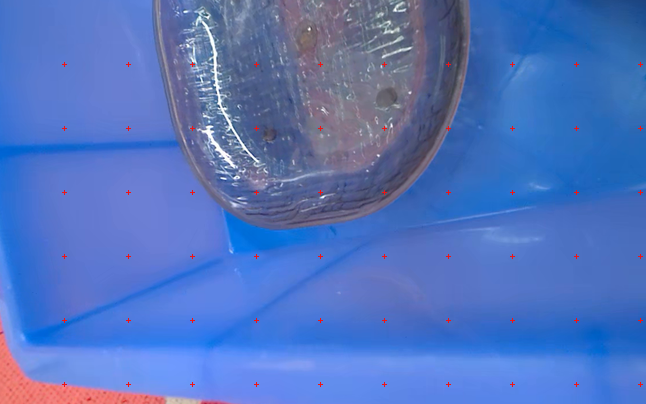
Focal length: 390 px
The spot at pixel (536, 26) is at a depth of 4.7 in.
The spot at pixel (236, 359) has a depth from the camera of 3.3 in.
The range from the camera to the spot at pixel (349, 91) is 5.9 in.
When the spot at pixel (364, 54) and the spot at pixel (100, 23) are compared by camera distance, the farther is the spot at pixel (100, 23).
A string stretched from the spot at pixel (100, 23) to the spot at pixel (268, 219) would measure 4.5 in.
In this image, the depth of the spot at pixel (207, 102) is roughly 6.8 in.
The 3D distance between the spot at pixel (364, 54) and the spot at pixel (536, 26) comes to 2.4 in.
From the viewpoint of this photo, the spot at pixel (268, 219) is 6.3 in away.
